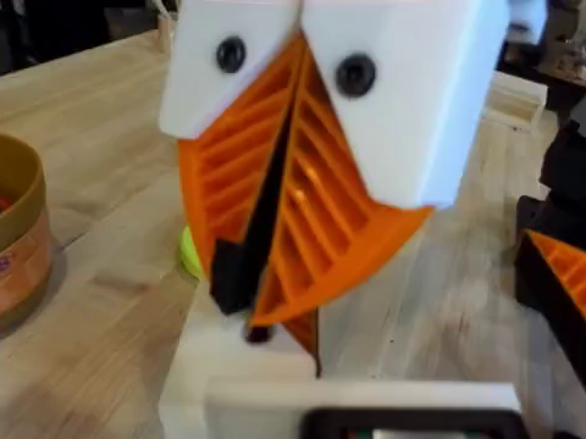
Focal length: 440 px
[request] Taking the surface at (171, 256) as the reference, how far behind it is the surface at (169, 195) in depth?
[reply] 7.1 cm
